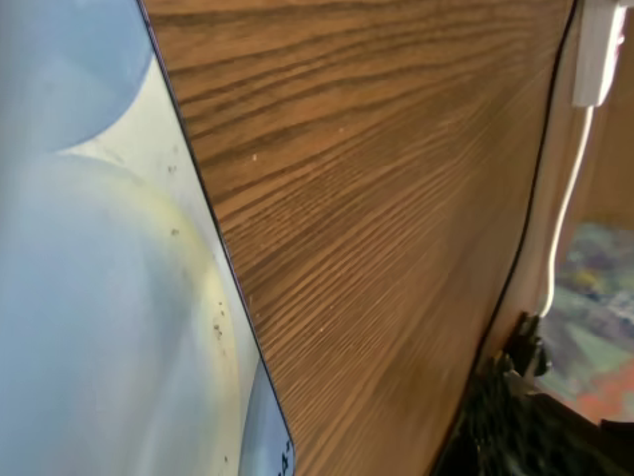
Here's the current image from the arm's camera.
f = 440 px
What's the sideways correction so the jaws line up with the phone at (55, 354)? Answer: Something like 1.4 in left.
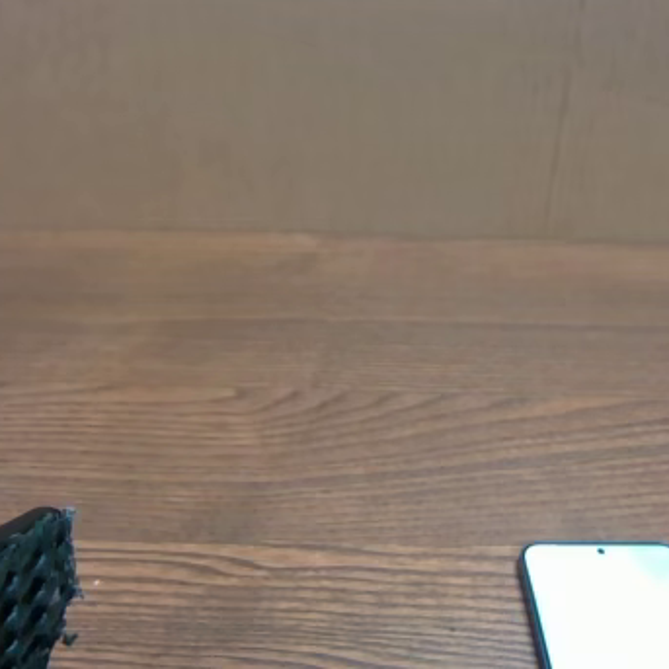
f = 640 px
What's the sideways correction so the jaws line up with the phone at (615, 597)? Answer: Something like 4.0 in right.
